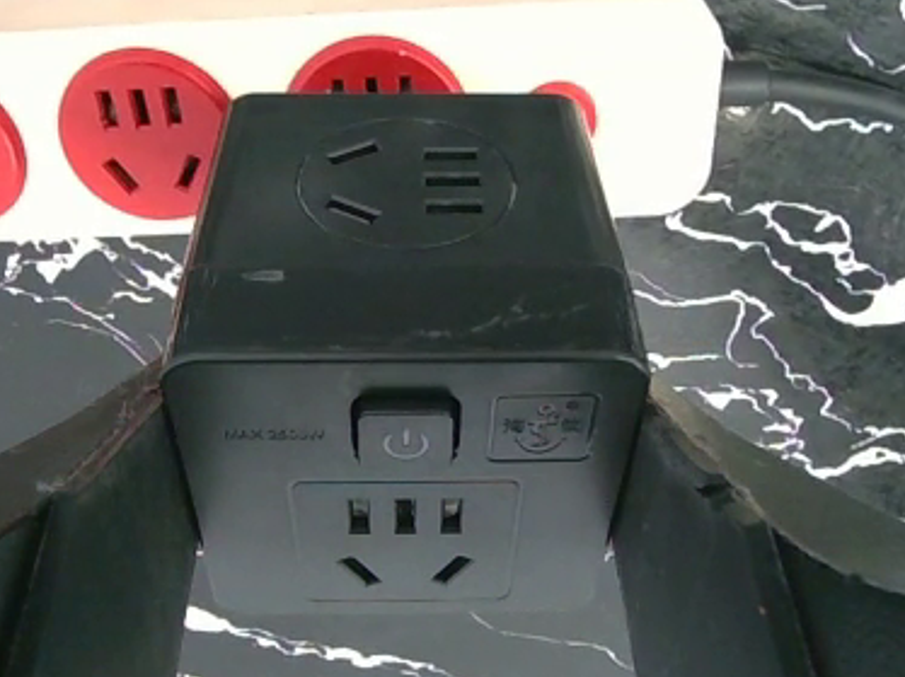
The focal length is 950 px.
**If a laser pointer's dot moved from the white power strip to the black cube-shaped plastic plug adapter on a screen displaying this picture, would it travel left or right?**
Left

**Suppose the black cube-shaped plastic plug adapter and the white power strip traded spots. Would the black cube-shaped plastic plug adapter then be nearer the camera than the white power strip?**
No

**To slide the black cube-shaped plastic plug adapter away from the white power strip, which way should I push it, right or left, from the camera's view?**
Left

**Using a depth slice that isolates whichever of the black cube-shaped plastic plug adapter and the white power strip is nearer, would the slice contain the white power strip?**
No

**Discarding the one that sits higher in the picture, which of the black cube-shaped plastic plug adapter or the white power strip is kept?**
The black cube-shaped plastic plug adapter

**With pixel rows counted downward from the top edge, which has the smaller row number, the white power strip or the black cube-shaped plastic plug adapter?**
The white power strip

